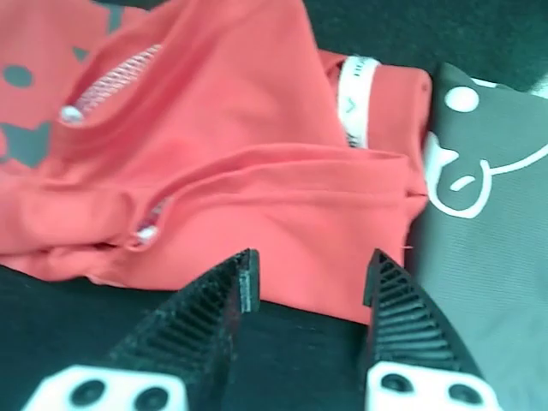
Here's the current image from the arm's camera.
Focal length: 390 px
* **estimated depth of the spot at (336, 322):** 192 mm
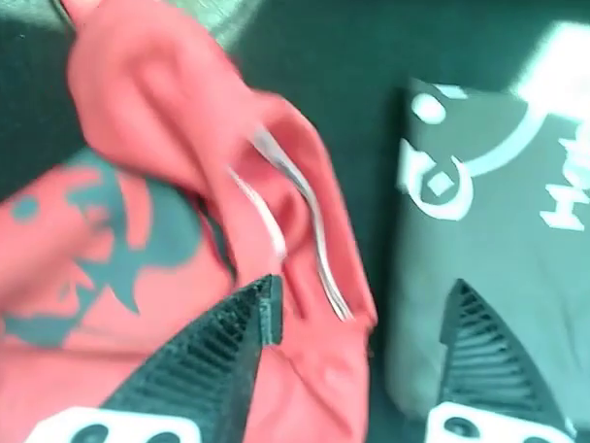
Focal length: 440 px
* **estimated depth of the spot at (49, 46):** 212 mm
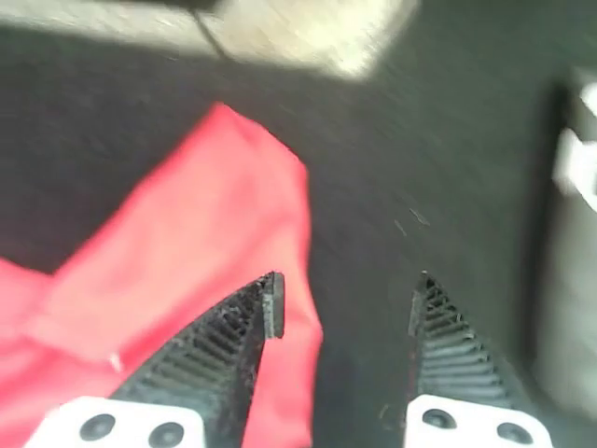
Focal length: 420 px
* **estimated depth of the spot at (383, 193):** 202 mm
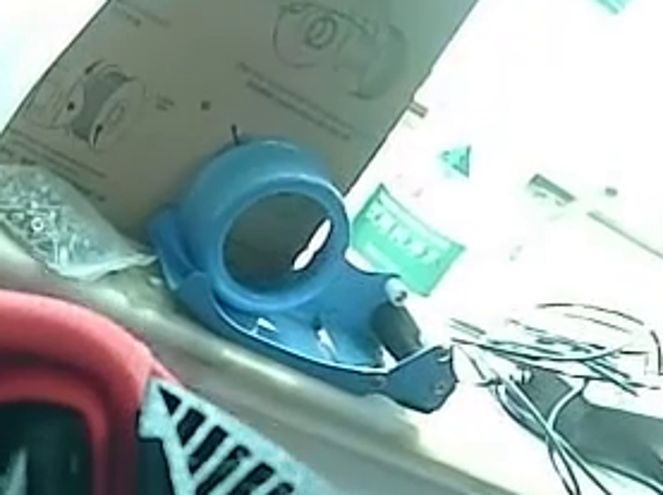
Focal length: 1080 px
* **estimated depth of the spot at (393, 5):** 495 mm
